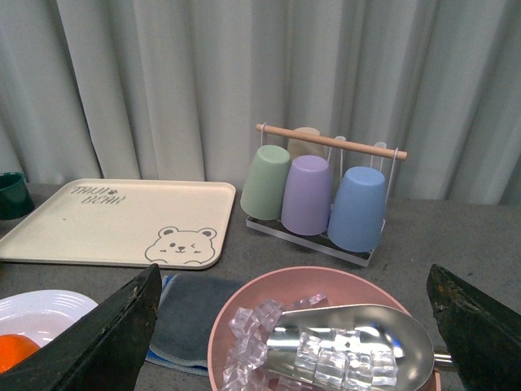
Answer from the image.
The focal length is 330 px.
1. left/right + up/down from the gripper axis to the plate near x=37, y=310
About 296 mm to the left and 260 mm down.
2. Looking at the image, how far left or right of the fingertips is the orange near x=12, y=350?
Maybe 261 mm to the left.
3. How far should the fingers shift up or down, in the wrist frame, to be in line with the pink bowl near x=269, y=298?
Should be 207 mm down.
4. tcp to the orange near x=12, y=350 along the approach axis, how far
Estimated 129 mm.
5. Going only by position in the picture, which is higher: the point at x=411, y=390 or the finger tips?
In the picture, the finger tips appear higher than the point at x=411, y=390.
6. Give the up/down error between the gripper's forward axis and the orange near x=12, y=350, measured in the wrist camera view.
227 mm down.
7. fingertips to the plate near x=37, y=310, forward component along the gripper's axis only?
About 208 mm along the axis.
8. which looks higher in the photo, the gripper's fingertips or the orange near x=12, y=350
In the photo, the gripper's fingertips appear higher than the orange near x=12, y=350.
